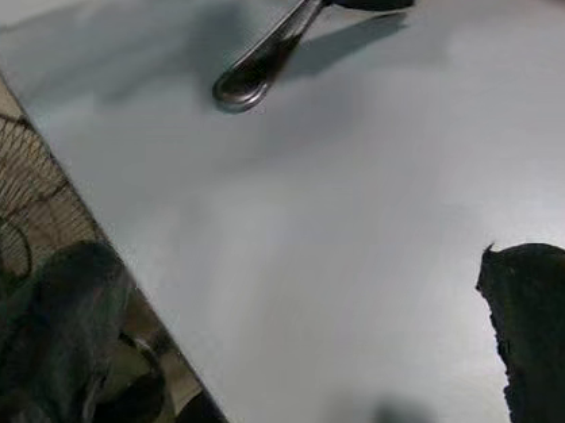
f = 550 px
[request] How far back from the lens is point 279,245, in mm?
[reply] 169
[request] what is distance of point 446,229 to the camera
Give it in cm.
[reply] 16.4
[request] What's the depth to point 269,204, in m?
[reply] 0.177
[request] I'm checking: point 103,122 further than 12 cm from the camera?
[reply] yes
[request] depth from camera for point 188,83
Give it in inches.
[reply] 8.2
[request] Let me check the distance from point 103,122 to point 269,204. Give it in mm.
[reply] 76
